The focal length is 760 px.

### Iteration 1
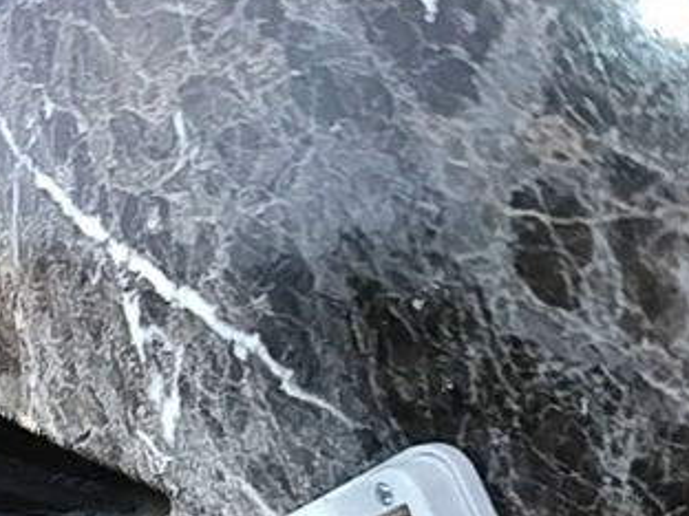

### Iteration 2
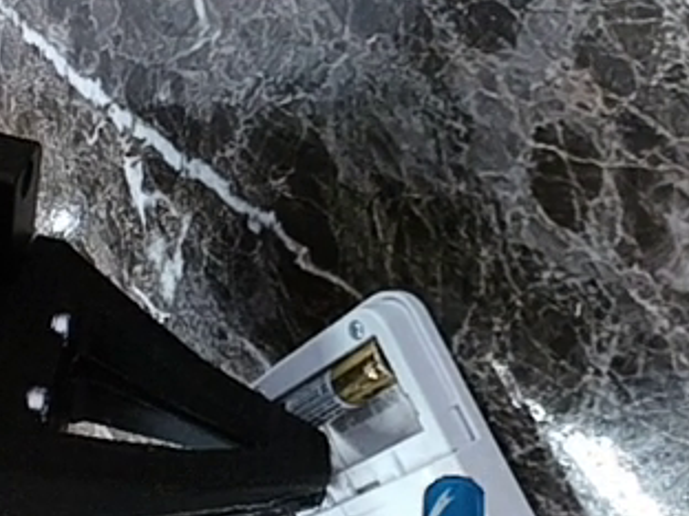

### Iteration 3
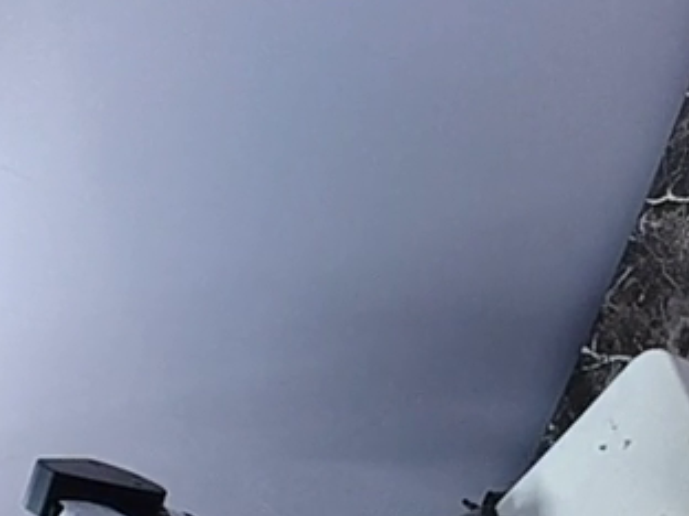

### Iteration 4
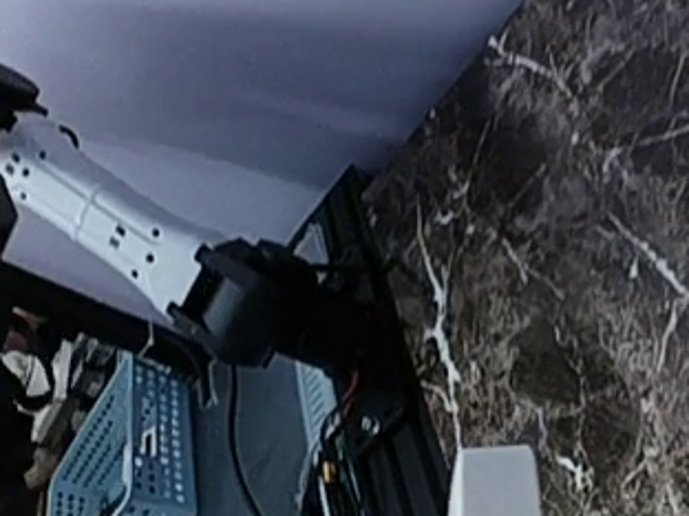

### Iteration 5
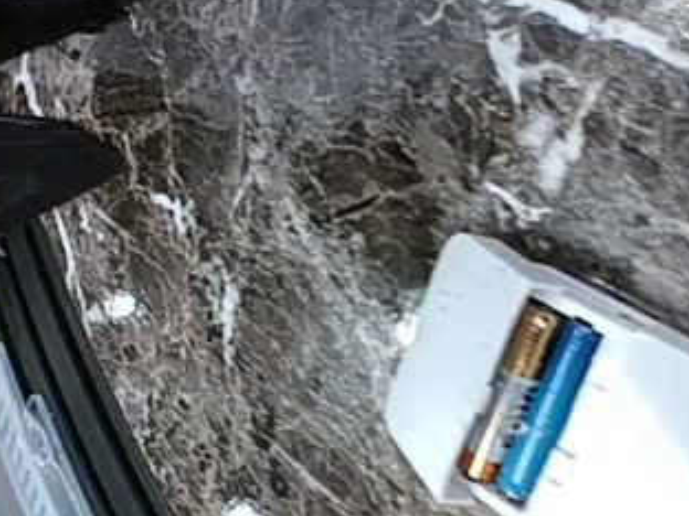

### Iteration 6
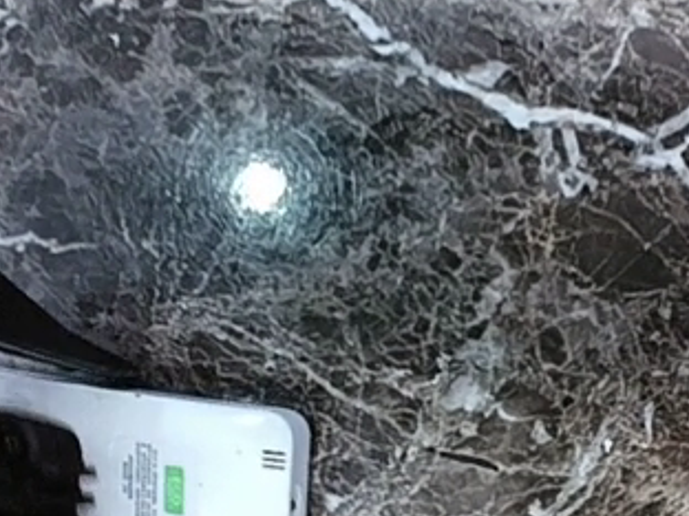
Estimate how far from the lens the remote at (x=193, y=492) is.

~21.5 centimetres.

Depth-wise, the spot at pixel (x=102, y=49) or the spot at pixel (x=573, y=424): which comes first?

The spot at pixel (x=573, y=424).

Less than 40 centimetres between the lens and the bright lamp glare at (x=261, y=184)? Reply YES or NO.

YES.

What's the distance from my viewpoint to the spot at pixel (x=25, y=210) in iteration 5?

~14.5 centimetres.

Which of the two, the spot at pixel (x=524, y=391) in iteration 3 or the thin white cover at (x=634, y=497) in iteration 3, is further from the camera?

The spot at pixel (x=524, y=391) in iteration 3.

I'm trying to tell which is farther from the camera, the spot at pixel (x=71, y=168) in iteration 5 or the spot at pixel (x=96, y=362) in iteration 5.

The spot at pixel (x=96, y=362) in iteration 5.

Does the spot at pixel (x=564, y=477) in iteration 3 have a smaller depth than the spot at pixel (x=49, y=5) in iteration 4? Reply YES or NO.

YES.

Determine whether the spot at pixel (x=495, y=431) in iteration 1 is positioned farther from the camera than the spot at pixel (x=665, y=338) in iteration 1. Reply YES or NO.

YES.

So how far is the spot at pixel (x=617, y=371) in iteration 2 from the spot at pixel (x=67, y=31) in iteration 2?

~19.8 centimetres.

